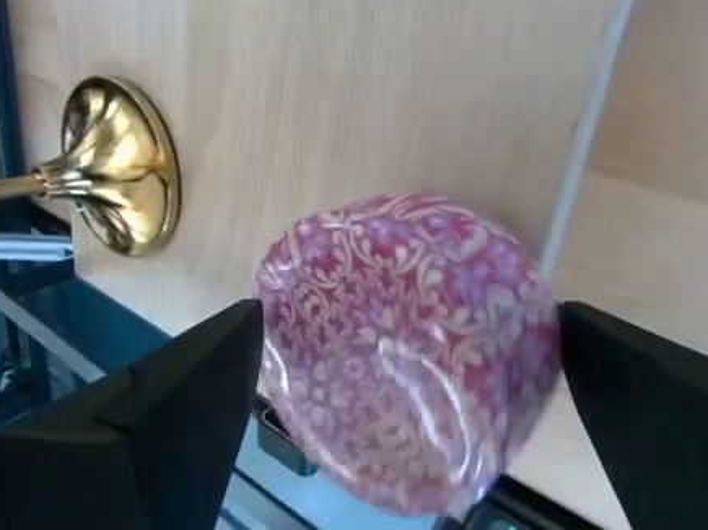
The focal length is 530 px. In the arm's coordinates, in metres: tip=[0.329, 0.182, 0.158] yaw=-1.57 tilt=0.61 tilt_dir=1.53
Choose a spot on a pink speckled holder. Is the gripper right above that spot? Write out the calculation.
Pink speckled holder: at (410, 369)
Spot straight below the gripper: (418, 324)
Gap right in the picture ~ 0.007 m
Gap up in the picture ~ 0.000 m
Picture right, in the arm's axes = (cos(yaw), sin(yaw)) = (cos(-1.57), sin(-1.57)) = (0.001, -1.000)
Picture up, in the arm's axes = (-sin(yaw), cos(yaw)) = (1.000, 0.001)
Move = gap right * picture right + gap up * picture up = 0.007 * (0.001, -1.000) + 0.000 * (1.000, 0.001) = (0.000, -0.007) m
Goal = tip + move = (0.329, 0.182) + (0.000, -0.007) = (0.329, 0.175) m
Length of the move = sqrt(0.000**2 + (-0.007)**2) = 0.007 m
Lined up (within 0.02 m)? 0.007 < 0.02, so yes
